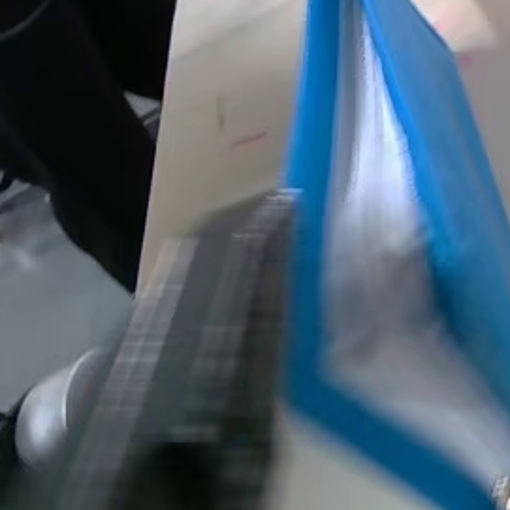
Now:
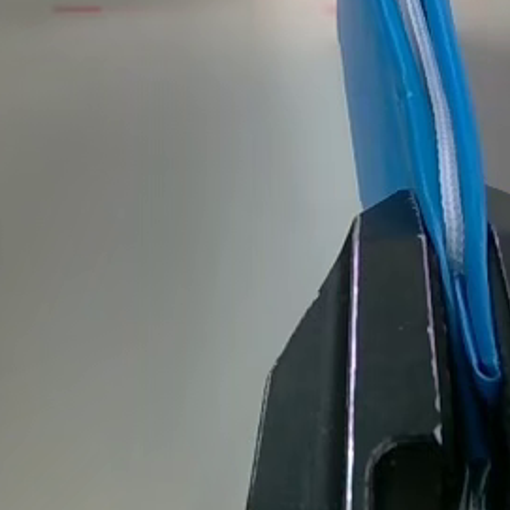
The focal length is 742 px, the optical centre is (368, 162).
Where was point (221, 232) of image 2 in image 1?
hidden
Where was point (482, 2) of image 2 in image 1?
out of view
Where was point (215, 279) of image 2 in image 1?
hidden
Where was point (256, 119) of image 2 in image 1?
hidden
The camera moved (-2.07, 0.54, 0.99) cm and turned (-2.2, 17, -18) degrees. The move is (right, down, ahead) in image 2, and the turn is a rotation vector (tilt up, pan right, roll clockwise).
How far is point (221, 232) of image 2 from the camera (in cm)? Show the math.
Same point in image 1: hidden, so can't triangulate
Depth by eye ≈ 17.7 cm
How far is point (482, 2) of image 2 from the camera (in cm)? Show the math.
Same point in image 1: out of view, so can't triangulate
Depth by eye ≈ 23.8 cm
